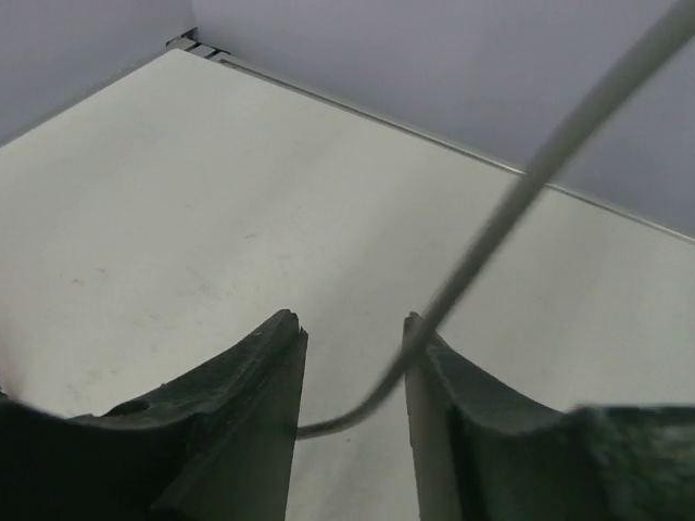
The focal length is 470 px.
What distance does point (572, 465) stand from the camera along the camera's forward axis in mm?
31

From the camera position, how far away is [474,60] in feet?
1.40

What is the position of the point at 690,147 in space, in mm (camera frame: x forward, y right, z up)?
(379, 286, 95)

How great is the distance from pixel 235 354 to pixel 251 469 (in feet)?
0.09

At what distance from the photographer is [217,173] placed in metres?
0.40

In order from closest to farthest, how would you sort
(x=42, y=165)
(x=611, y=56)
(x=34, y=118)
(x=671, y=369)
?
(x=671, y=369), (x=611, y=56), (x=42, y=165), (x=34, y=118)

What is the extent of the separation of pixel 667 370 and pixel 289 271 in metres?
0.26

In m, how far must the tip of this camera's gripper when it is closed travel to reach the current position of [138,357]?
0.20

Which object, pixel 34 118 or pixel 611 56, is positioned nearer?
pixel 611 56

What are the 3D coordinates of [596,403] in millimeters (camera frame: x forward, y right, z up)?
(280, 153, -88)

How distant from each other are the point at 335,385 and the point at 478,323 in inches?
4.17

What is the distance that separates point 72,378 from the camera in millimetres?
280

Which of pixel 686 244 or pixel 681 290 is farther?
pixel 686 244

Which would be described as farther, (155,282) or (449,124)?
(449,124)

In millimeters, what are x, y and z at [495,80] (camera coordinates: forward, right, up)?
(427, 137, 165)

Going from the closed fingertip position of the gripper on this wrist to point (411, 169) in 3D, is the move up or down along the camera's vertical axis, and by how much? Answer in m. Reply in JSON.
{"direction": "up", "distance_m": 0.098}

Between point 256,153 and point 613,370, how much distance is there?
32.4 centimetres

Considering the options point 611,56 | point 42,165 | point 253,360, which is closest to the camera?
point 253,360

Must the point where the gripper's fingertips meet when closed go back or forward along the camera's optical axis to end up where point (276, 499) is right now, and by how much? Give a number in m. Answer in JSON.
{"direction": "back", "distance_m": 0.041}

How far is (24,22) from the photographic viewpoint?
16.42 inches

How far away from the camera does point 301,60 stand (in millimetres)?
529

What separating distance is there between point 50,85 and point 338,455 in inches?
17.24

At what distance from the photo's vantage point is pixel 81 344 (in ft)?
0.96

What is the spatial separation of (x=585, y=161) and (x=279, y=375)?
0.42m

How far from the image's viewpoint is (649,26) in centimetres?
33.9

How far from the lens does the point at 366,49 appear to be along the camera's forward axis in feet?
1.57

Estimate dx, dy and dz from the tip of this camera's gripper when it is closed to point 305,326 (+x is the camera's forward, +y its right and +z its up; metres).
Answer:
(0.160, -0.028, -0.024)
